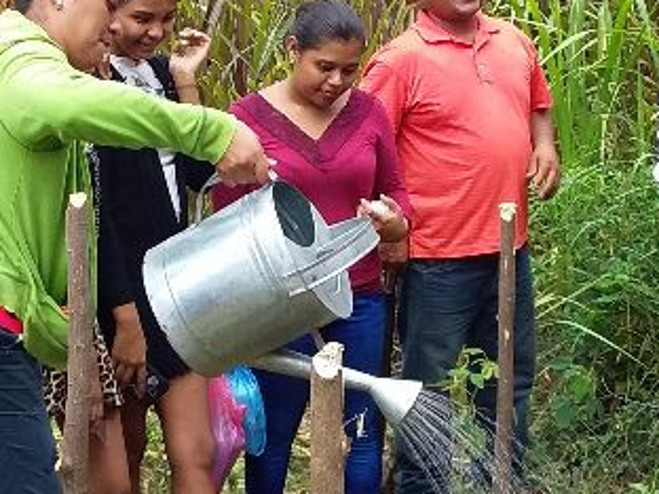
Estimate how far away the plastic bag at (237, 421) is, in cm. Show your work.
Opposite edges: (215, 378), (220, 489)
Real size: about 27.4 cm
Size in pixels = sqrt((220 - 215)^2 + (489 - 378)^2) = 111 px
Focal length: about 1870 px
Distance = focal length * real size / size in pixels = 1870 * 27.4 / 111 = 461.6 cm
